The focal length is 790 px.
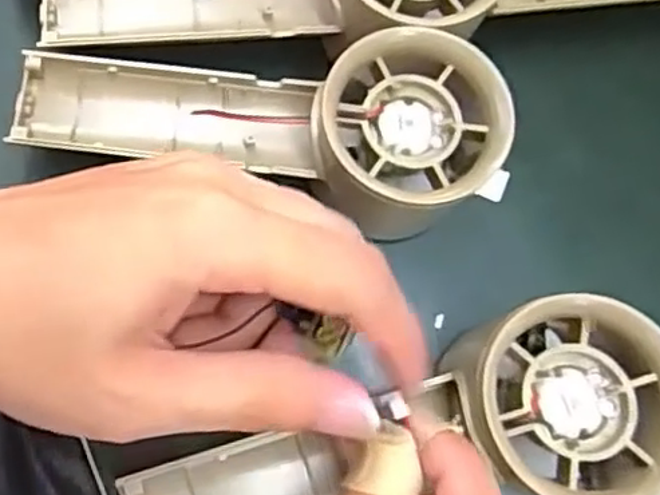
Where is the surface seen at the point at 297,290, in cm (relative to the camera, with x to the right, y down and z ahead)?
(-0.9, 1.0, 19.0)

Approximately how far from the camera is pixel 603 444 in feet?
0.789

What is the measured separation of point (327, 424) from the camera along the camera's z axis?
0.659 feet

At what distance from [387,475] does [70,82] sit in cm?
16.1

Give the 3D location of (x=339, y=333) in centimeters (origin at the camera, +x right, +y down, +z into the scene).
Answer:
(0.1, 2.2, 21.0)

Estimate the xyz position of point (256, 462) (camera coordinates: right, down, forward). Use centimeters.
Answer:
(-2.3, 6.3, 24.2)

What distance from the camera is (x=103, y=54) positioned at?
25.6 centimetres

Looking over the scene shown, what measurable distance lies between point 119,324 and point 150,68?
0.374ft

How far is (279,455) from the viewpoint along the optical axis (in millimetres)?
243

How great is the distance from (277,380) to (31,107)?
13.5 cm

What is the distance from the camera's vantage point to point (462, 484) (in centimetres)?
20.5

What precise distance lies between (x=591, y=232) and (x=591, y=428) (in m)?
0.090

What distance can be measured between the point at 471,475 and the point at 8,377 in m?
0.114

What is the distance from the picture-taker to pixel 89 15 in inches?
10.52

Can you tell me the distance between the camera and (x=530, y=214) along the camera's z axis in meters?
0.304

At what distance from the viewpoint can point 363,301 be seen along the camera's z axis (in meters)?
0.194

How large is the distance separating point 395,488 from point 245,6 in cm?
16.8

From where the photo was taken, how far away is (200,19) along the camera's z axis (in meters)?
0.277
